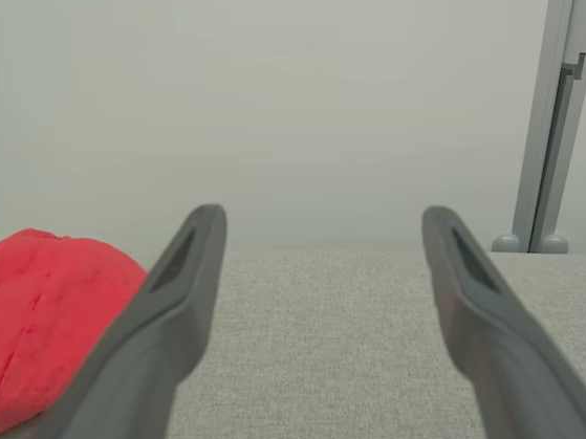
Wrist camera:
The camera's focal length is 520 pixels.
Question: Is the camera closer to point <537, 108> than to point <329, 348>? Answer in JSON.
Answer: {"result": false}

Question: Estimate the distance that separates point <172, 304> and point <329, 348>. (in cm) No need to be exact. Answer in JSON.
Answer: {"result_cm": 26}

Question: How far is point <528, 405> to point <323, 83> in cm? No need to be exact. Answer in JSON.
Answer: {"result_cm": 65}

